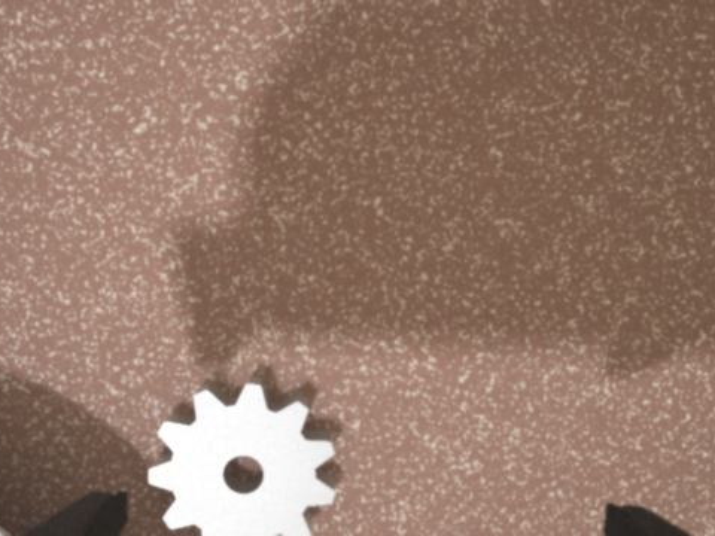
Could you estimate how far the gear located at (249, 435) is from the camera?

Roughly 15.8 cm

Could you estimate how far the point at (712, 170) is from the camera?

Roughly 16.2 cm

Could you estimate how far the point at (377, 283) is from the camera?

Roughly 16.2 cm

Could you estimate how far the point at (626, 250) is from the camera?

Roughly 16.4 cm

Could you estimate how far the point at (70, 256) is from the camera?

Roughly 15.7 cm

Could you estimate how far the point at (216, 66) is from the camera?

Roughly 15.2 cm

